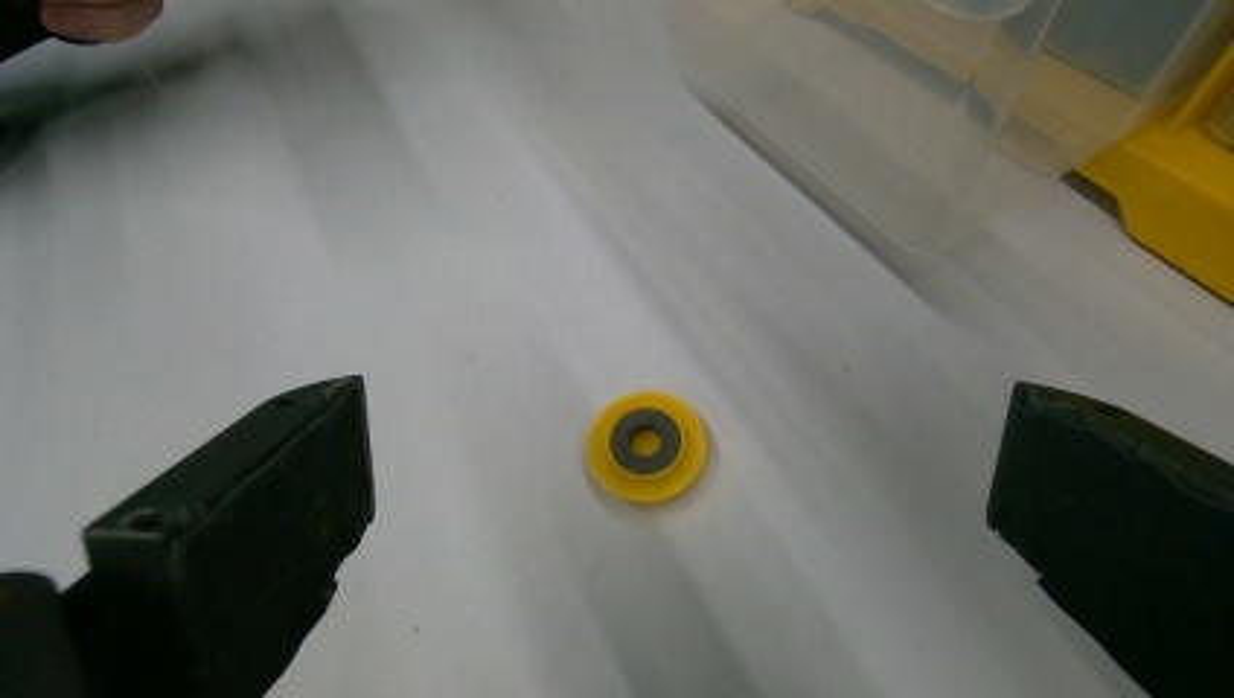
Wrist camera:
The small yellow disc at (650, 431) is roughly 0.029 metres across.
